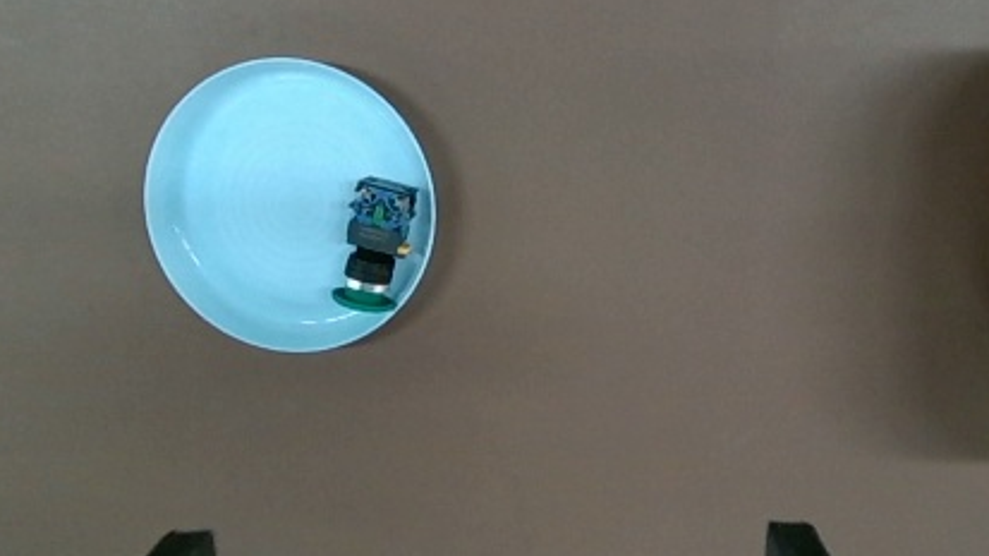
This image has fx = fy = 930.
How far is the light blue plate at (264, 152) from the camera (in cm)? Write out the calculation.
Actual size: about 18.4 cm
Opposite edges: (289, 58), (289, 351)
Apparent size = 351 - 58 = 293 px
Distance from the camera = focal length * actual size / apparent size = 930 * 18.4 / 293 = 58.4 cm
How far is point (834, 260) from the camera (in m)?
0.570
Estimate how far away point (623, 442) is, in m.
0.598
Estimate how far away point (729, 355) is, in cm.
58.4
